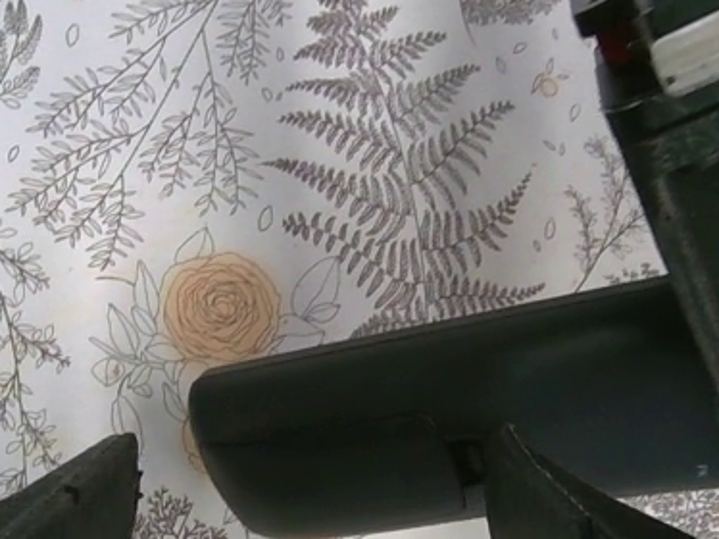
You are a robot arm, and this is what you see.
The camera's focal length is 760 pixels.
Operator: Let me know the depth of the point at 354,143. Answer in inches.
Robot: Looks like 11.0 inches.
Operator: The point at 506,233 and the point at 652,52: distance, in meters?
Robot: Somewhere around 0.204 meters.
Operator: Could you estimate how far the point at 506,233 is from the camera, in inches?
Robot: 11.3 inches.
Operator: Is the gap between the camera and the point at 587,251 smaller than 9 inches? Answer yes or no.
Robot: no
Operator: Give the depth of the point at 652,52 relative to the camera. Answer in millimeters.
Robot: Roughly 84 millimeters.
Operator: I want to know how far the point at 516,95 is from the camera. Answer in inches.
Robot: I'd say 12.0 inches.
